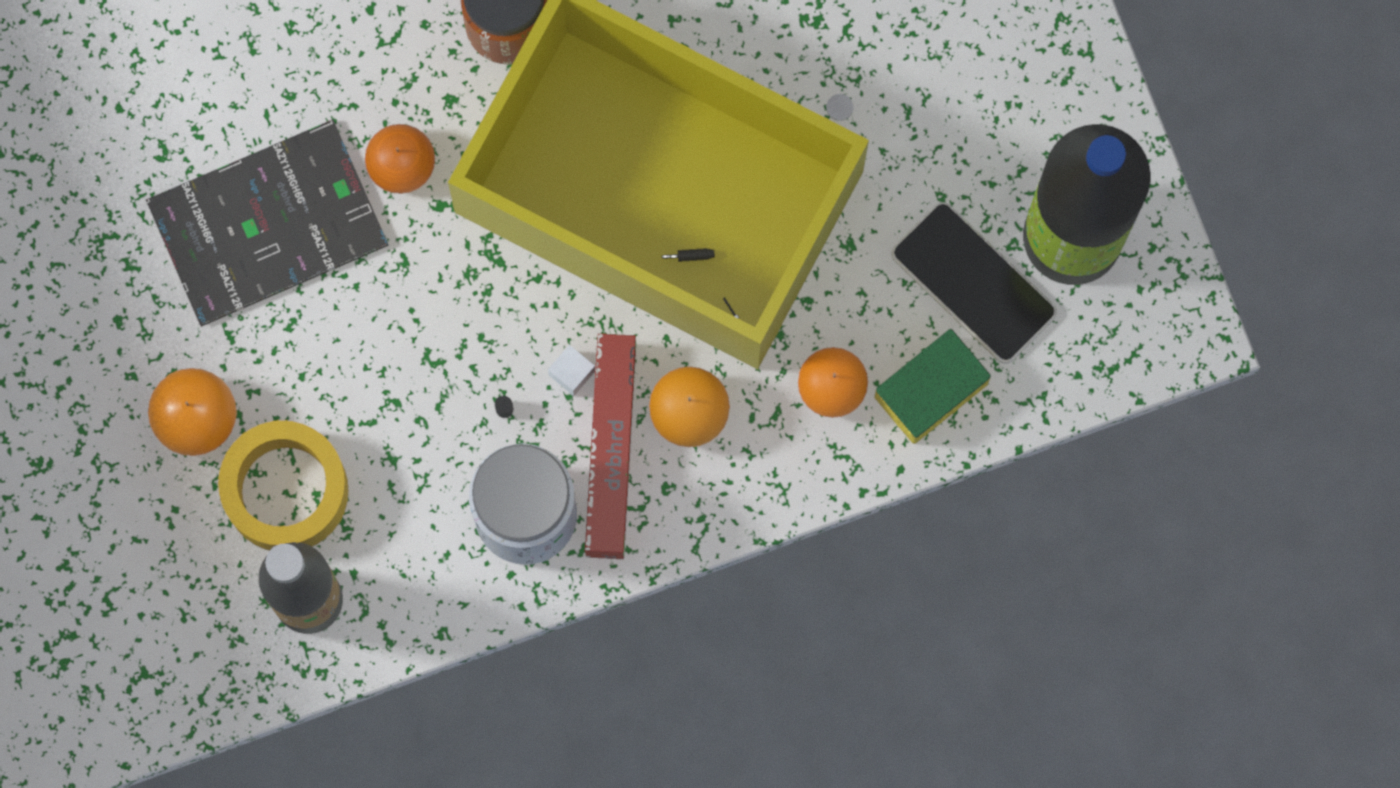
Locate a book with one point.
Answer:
(266, 222)

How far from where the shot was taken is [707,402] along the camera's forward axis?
372.1cm

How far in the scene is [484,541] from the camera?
372.7 centimetres

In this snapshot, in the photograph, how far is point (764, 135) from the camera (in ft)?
12.543

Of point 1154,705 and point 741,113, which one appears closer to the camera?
point 741,113

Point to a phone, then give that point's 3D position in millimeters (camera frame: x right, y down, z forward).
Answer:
(974,282), at (240, -97, 3795)

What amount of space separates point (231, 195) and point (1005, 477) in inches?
45.75

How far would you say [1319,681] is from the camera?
4625 millimetres

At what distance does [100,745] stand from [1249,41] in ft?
5.447

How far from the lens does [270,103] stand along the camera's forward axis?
150.79 inches

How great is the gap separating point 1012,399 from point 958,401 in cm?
6.3

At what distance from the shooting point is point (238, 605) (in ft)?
12.305

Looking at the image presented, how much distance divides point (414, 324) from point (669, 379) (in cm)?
23.7

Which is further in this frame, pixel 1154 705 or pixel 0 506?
pixel 1154 705

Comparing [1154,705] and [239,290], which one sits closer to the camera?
[239,290]

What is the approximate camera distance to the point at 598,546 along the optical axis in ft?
12.199

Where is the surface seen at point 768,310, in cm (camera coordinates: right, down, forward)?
(5.8, -7.1, 367.6)

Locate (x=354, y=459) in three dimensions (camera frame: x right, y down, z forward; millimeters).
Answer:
(-300, 57, 3774)

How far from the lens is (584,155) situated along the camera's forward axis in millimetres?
3819
